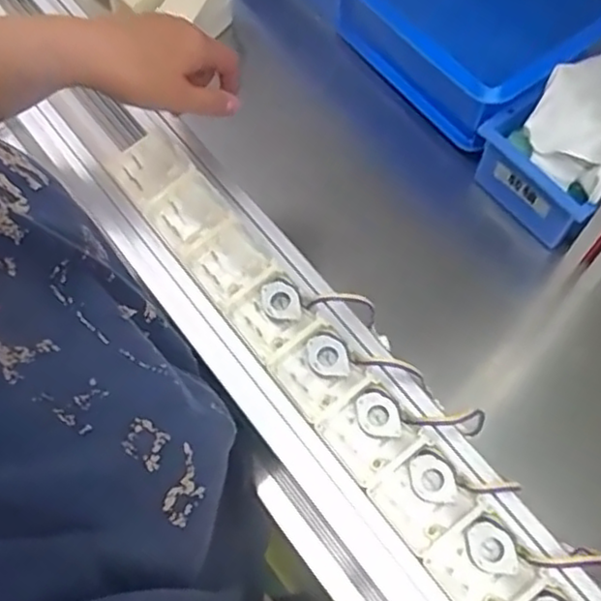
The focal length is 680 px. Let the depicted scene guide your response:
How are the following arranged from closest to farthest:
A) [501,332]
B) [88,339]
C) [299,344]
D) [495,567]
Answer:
1. [88,339]
2. [495,567]
3. [299,344]
4. [501,332]

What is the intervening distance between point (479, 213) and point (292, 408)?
33.5 cm

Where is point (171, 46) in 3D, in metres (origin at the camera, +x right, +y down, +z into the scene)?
(-0.085, -0.167, 0.450)

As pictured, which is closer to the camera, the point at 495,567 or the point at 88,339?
the point at 88,339

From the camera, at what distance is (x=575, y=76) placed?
23.37 inches

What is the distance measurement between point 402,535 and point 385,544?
0.037 ft

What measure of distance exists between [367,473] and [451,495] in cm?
5.2

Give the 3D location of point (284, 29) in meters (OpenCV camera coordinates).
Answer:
(-0.019, -0.310, 0.782)

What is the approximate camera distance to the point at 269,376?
0.45m

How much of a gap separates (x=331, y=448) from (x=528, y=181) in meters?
0.32

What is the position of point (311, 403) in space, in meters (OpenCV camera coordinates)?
(0.007, 0.066, 0.443)

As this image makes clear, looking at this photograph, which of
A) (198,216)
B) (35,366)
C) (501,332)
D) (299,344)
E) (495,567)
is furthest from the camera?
(501,332)

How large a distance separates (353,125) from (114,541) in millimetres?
603

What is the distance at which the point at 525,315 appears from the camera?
2.171ft

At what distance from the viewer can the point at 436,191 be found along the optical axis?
700 millimetres

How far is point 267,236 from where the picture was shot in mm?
497

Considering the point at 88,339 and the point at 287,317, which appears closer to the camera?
the point at 88,339

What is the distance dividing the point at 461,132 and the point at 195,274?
33.9 cm

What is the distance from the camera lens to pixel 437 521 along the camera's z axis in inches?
16.13

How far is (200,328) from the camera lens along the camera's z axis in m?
0.47

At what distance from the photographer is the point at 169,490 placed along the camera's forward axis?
0.27 meters

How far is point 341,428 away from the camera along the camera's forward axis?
433 millimetres
